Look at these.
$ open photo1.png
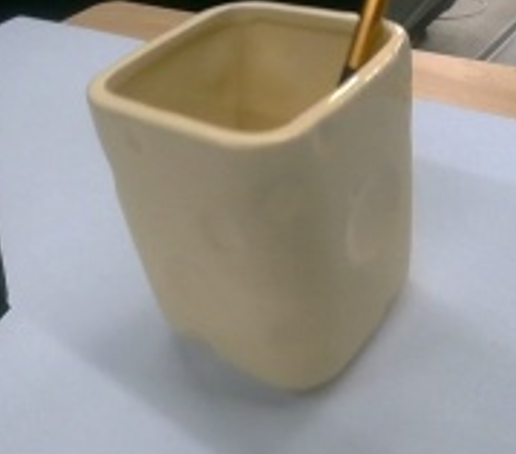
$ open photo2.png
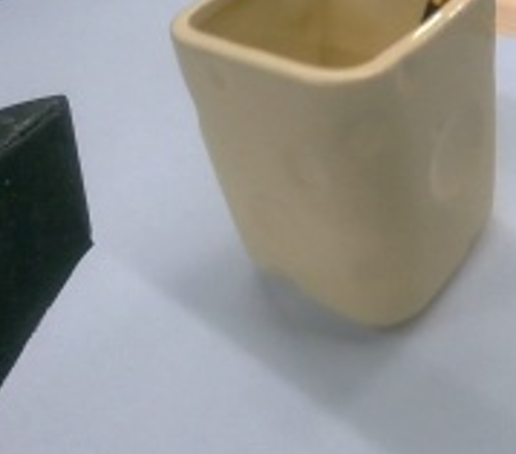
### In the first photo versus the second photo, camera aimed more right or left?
Right

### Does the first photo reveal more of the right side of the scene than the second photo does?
Yes

